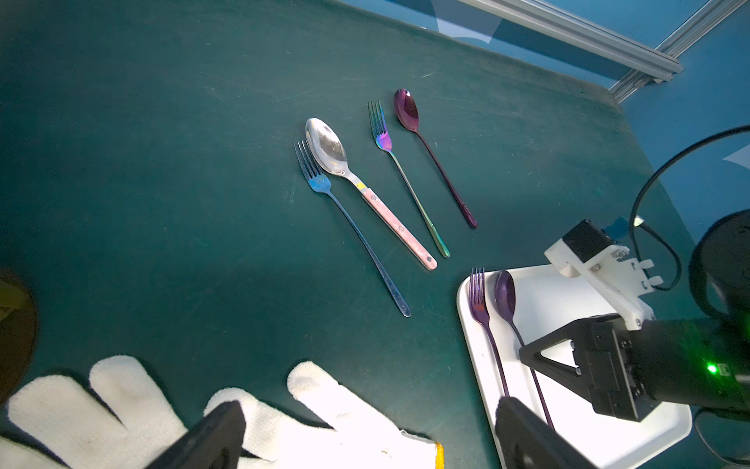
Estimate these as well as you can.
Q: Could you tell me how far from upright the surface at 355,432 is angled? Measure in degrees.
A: approximately 87 degrees
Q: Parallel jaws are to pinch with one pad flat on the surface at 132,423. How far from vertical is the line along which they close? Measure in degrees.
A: approximately 3 degrees
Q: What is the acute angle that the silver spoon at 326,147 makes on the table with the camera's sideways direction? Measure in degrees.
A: approximately 40 degrees
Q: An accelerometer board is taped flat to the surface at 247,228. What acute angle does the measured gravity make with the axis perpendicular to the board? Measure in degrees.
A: approximately 0 degrees
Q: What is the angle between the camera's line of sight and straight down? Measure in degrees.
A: approximately 31 degrees
